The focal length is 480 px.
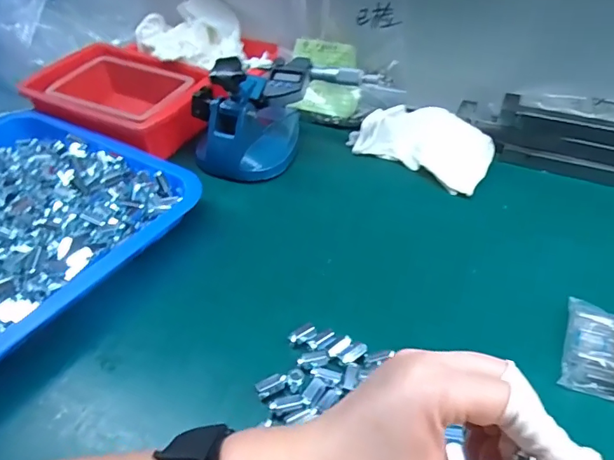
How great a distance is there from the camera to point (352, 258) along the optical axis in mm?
438

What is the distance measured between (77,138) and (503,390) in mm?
494

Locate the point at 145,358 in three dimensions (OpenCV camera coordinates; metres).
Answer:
(-0.121, 0.096, 0.358)

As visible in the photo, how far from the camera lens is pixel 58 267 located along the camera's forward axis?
39.0cm

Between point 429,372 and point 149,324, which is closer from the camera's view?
point 429,372

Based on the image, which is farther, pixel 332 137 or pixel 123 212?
pixel 332 137

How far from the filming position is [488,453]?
0.22 meters

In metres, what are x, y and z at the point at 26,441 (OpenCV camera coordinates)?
(-0.190, 0.143, 0.321)

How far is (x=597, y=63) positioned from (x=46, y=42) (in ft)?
2.50

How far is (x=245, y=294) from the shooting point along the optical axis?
40.0 centimetres

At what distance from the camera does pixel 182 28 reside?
67.2 cm

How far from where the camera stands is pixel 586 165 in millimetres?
531

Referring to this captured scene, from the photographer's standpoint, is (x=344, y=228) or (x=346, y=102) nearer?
(x=344, y=228)

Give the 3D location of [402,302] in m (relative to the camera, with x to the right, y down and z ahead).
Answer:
(0.081, 0.062, 0.406)

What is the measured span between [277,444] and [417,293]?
0.757ft

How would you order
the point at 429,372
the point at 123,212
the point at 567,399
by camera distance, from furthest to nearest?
the point at 123,212, the point at 567,399, the point at 429,372

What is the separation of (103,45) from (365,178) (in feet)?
1.30

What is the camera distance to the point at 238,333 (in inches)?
14.62

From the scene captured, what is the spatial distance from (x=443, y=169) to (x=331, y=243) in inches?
6.41

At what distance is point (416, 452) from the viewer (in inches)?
7.56

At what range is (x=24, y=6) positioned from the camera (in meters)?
0.60

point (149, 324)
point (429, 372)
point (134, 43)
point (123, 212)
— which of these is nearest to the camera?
point (429, 372)

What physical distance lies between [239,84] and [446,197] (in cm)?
24.3
